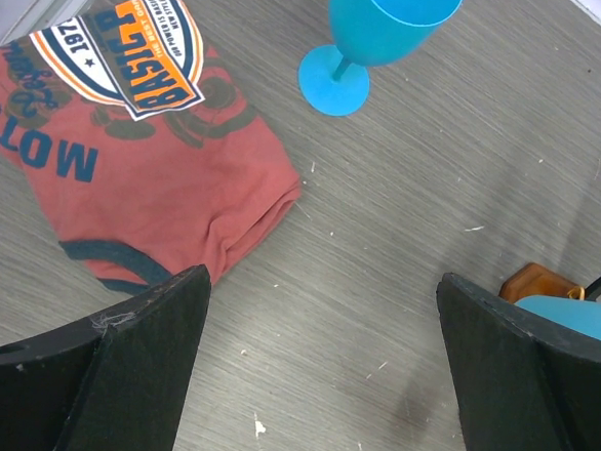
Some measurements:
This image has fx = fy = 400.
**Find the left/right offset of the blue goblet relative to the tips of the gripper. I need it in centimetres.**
right by 3 cm

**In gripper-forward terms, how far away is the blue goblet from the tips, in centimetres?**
roughly 18 cm

